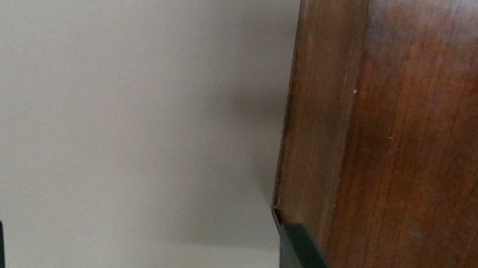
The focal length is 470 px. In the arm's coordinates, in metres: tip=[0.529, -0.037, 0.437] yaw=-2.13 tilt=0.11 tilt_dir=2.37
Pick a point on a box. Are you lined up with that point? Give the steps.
Box: at (433, 138)
Spot straight below the gripper: (171, 51)
Error right in the image ≈ 0.227 m
Error up in the image ≈ -0.043 m
Image right, in the arm's axes = (cos(yaw), sin(yaw)) = (cos(-2.13), sin(-2.13)) = (-0.531, -0.848)
Image up, in the arm's axes = (-sin(yaw), cos(yaw)) = (0.848, -0.531)
Move = error right × image right + error up × image up = 0.227 × (-0.531, -0.848) + (-0.043) × (0.848, -0.531) = (-0.157, -0.170) m
New position = tip + move = (0.529, -0.037) + (-0.157, -0.170) = (0.372, -0.207) m
Distance to move = √((-0.157)² + (-0.170)²) = 0.231 m
Lined up (within 0.02 m)? 0.231 ≥ 0.02, so no
